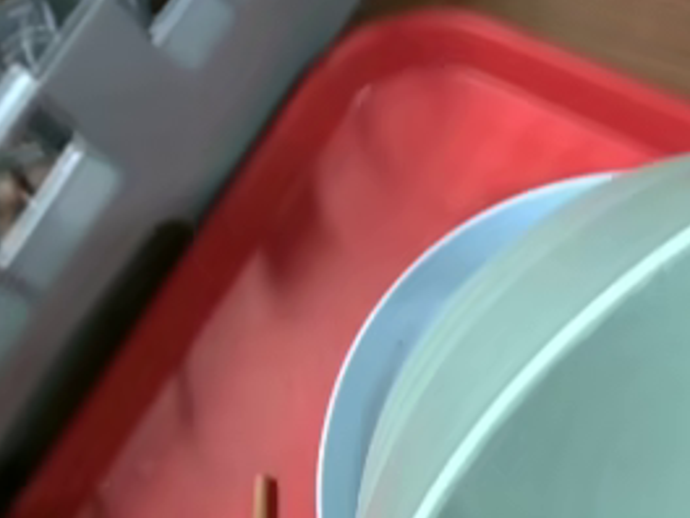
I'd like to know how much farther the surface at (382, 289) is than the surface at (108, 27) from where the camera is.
47 mm
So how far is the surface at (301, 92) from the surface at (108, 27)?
83 mm
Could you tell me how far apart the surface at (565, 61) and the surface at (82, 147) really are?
157 mm
